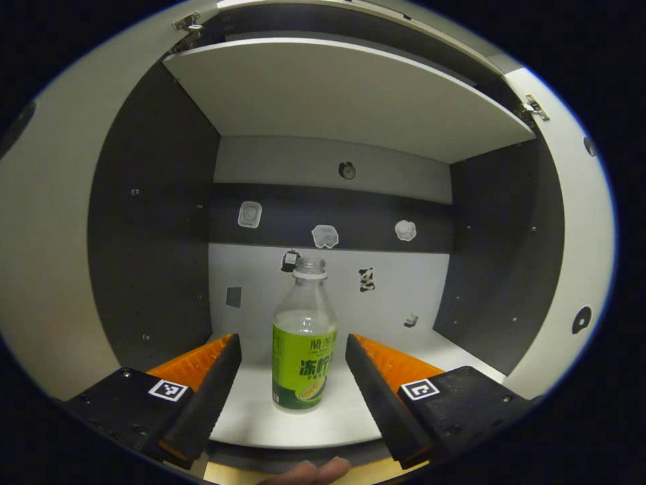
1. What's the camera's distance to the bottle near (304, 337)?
It's about 0.168m away.
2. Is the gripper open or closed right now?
Open
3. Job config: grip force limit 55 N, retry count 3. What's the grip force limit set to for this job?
The grip force limit is 55 N.
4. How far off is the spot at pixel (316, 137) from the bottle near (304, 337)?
0.371m
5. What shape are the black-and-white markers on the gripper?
Square
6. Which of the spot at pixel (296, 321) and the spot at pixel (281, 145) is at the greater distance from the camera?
The spot at pixel (281, 145) is more distant.
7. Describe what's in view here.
A wrist or hand-held camera looks into an open cabinet with dark side walls and several stickers on the back panel. An uncapped plastic bottle with a green label stands on the white shelf between two gripper fingers with orange parts. Some human fingertips show at the bottom edge.
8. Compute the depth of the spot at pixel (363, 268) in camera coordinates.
Approximately 0.381m.
